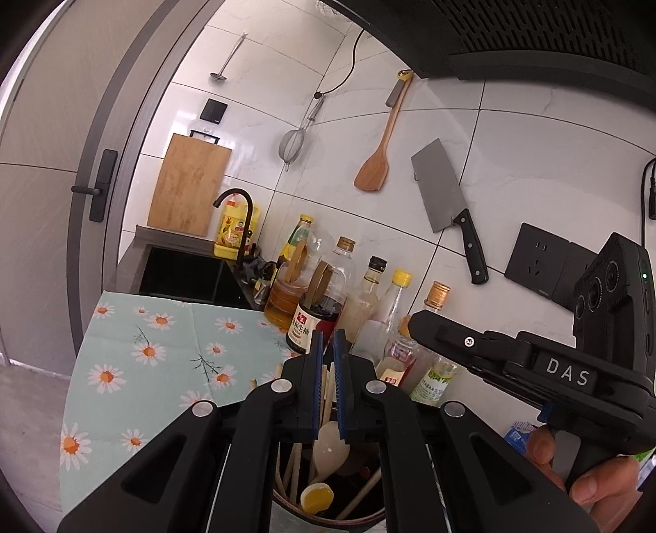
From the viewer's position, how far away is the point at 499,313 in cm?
31.8

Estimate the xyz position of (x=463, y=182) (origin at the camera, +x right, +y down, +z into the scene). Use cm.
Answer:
(24.0, -16.6, 38.9)

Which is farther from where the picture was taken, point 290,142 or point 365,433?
point 290,142

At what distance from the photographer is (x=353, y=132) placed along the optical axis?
66.3 cm

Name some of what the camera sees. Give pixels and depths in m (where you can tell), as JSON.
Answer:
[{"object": "cleaver", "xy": [447, 205], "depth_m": 0.400}, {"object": "wooden spatula", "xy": [377, 164], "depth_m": 0.553}, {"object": "yellow spoon", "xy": [315, 493]}, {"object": "dark round utensil holder", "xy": [328, 520]}, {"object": "white spoon", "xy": [330, 449], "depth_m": 0.151}]

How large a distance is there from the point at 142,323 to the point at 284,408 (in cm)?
45.8

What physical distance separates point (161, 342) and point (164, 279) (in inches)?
22.27

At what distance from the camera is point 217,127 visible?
0.787 m

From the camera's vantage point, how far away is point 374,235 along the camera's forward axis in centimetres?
55.0

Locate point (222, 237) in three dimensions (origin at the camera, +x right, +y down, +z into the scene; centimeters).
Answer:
(-42.3, -14.6, 92.7)

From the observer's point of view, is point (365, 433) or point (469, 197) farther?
point (469, 197)

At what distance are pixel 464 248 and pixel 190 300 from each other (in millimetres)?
945

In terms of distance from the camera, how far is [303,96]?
896mm

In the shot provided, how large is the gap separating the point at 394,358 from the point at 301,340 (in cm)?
23.2

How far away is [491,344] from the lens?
99mm

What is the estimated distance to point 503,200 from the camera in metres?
0.327

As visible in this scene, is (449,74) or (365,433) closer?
(365,433)

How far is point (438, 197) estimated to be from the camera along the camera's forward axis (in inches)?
16.44
